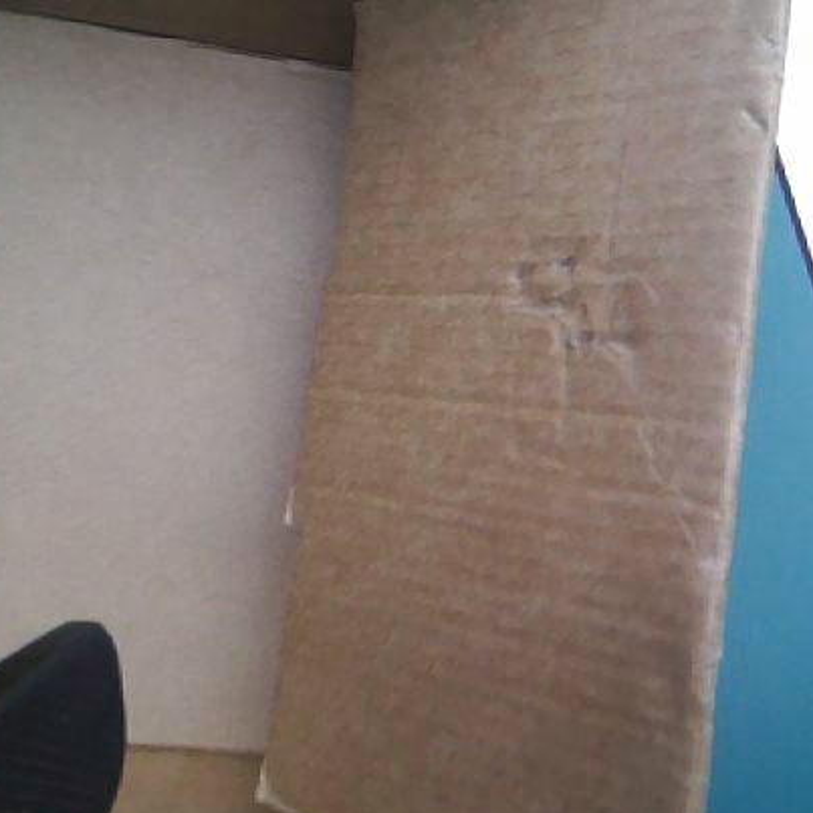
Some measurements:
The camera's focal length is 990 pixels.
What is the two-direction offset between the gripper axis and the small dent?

1.6 centimeters right and 3.0 centimeters up should do it.

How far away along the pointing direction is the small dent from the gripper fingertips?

The small dent: 8.2 centimeters.

